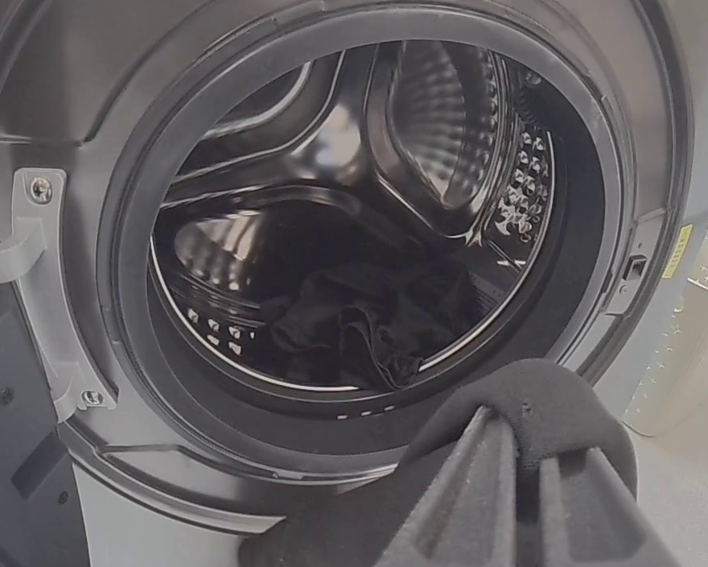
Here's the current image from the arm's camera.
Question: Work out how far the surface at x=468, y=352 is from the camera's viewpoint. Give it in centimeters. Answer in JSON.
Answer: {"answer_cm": 38.5}

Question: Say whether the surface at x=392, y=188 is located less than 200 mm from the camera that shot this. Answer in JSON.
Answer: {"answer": false}

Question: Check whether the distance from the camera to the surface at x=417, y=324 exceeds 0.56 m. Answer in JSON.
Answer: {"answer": false}

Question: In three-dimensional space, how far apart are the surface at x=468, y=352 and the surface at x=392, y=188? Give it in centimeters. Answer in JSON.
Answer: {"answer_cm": 23.8}

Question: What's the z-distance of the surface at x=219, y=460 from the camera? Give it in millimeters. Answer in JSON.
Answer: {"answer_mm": 278}

